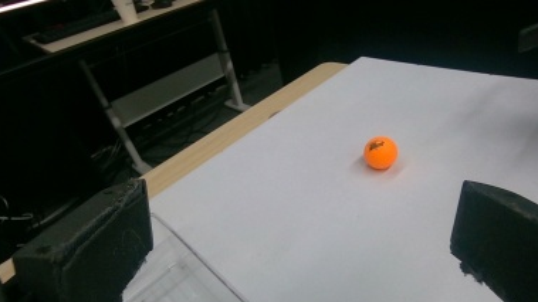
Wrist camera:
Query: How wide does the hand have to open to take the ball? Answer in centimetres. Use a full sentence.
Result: Measured across, the ball comes to 4.0 cm.
